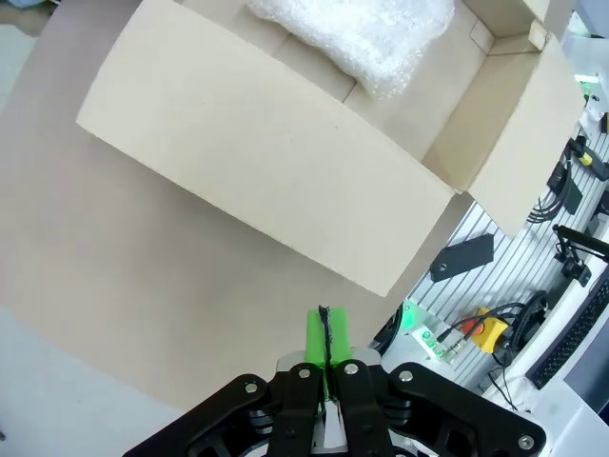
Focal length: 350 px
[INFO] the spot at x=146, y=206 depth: 0.365 meters
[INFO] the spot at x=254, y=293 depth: 0.421 meters
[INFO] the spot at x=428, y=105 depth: 0.387 meters
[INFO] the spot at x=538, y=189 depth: 0.350 meters
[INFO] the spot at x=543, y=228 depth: 0.674 meters
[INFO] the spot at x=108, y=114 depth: 0.235 meters
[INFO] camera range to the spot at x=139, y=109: 0.240 meters
